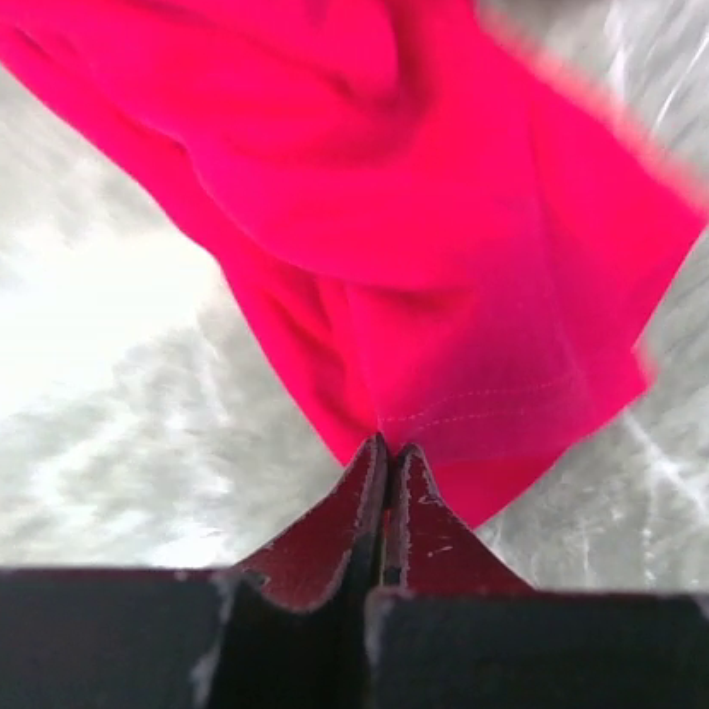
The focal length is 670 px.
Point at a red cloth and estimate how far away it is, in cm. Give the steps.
Location: (450, 241)
Endpoints: (199, 243), (472, 2)
Apparent size = √((472 − 199)² + (243 − 2)²) = 364 px
Real size ≈ 11.6 cm
Depth = focal length × real size ÷ apparent size = 670 × 11.6 ÷ 364 = 21.4 cm
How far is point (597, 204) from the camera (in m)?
0.220
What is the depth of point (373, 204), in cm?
19.4
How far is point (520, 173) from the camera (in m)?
0.209
